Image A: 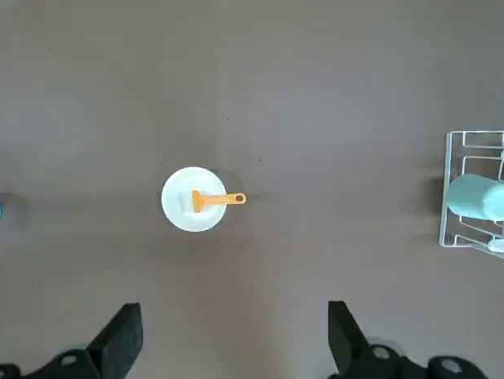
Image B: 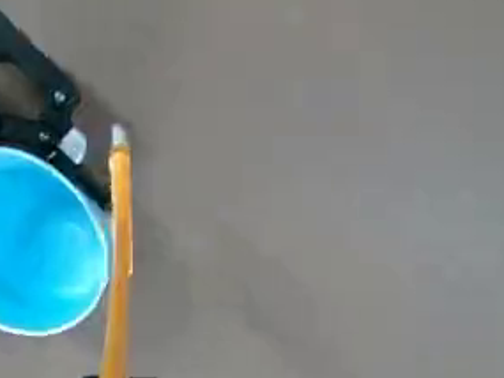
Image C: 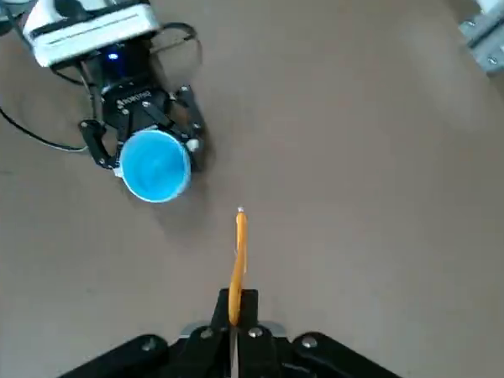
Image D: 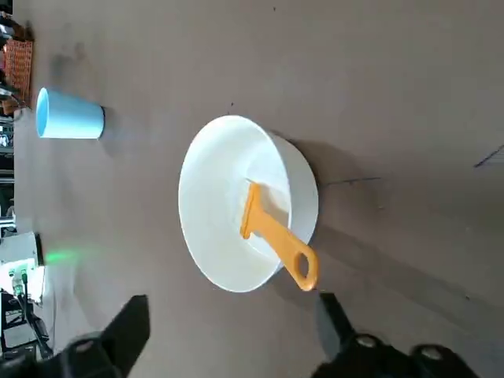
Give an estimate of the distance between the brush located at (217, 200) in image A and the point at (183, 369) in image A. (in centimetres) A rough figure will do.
38 centimeters

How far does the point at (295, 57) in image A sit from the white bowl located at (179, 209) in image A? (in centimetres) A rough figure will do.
36 centimeters

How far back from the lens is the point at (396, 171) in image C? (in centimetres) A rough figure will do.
43 centimeters

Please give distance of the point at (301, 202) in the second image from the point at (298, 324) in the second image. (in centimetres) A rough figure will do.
6 centimeters

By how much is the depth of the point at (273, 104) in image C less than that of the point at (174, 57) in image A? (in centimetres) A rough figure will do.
15 centimeters

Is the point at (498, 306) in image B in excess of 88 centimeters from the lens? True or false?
false

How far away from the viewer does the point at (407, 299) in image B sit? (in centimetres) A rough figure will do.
37 centimeters

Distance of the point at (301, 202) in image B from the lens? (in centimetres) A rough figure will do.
36 centimeters

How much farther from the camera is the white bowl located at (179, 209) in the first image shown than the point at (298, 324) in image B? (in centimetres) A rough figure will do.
24 centimeters

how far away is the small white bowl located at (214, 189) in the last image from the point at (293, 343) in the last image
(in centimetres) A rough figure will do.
13 centimeters

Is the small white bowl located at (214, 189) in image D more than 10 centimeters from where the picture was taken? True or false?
true

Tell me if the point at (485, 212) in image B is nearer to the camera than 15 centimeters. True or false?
false

